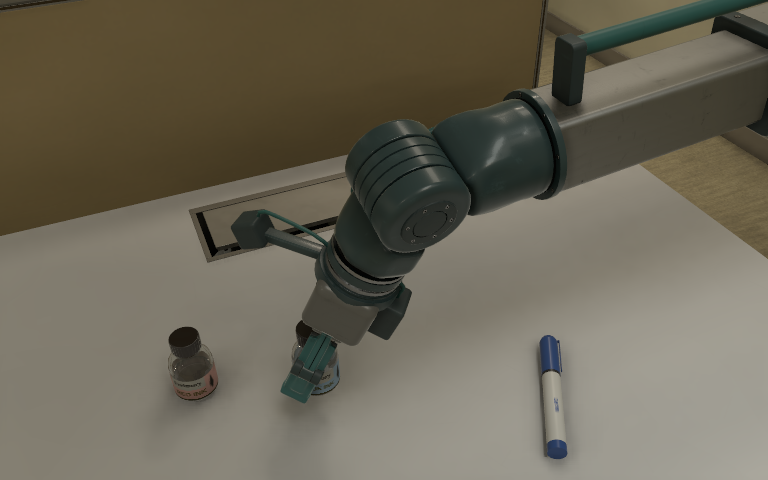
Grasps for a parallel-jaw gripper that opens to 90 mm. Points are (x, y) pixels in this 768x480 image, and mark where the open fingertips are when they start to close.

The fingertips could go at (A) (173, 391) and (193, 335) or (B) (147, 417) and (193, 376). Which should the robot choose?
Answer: A

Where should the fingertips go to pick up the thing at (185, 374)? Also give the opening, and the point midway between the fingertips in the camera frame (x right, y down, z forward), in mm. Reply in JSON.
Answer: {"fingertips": [[169, 380], [212, 343]], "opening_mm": 55, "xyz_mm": [-181, 114, 666]}

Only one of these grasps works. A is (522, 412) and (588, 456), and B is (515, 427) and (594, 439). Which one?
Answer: A

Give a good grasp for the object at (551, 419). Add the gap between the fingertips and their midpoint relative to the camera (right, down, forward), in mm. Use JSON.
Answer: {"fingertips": [[530, 394], [571, 398]], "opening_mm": 38, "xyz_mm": [158, 147, 668]}

